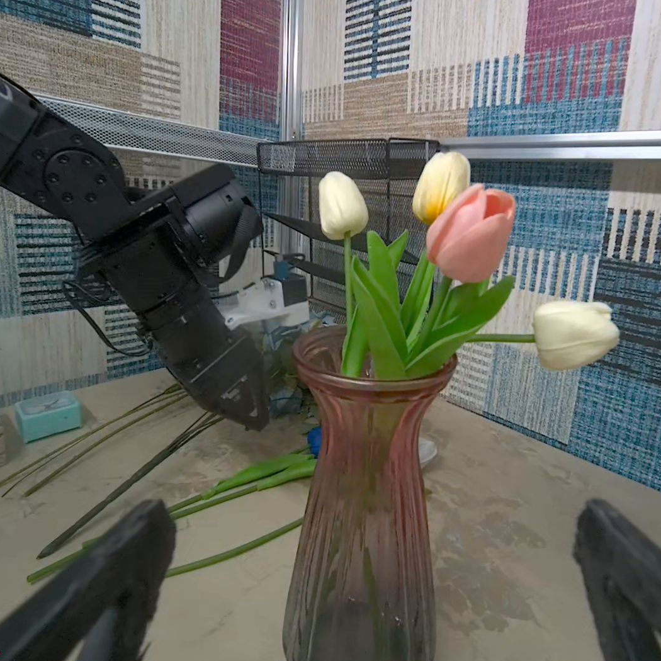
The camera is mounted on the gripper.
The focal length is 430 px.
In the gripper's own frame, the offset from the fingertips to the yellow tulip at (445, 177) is 47 millimeters to the right, 26 millimeters up and 200 millimeters forward.
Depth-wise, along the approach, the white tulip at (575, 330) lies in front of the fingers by 127 millimeters.
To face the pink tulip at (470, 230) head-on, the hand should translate 42 millimeters to the right and 29 millimeters up.
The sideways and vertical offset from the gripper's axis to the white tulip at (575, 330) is 108 millimeters to the right and 32 millimeters down.
